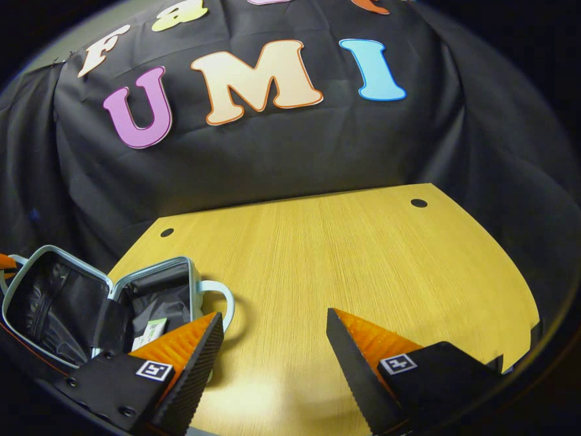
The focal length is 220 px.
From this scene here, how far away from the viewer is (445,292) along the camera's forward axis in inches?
11.91

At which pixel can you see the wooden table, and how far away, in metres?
[349,260], 0.449 metres

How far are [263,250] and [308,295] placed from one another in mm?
194

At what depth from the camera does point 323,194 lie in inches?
29.66

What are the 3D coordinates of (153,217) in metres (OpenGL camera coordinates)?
(-0.578, 0.010, -0.764)

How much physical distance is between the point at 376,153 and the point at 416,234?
0.35 metres

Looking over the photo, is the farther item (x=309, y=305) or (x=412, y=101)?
(x=412, y=101)

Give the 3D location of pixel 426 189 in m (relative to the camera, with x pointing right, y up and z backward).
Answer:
(0.515, 0.129, -0.675)

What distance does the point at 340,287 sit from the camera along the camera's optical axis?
38.6 cm

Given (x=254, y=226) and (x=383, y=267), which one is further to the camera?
(x=254, y=226)

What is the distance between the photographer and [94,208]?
681 mm

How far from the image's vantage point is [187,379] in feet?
0.20

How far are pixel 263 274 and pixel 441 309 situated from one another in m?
0.38

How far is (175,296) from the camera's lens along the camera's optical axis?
1.232 feet

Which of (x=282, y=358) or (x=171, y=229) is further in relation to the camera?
(x=171, y=229)

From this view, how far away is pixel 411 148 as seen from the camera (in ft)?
2.12

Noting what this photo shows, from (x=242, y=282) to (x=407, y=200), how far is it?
0.58 m

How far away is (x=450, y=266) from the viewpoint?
13.82 inches

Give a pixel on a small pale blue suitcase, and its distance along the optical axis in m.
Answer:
(182, 272), 0.397 m
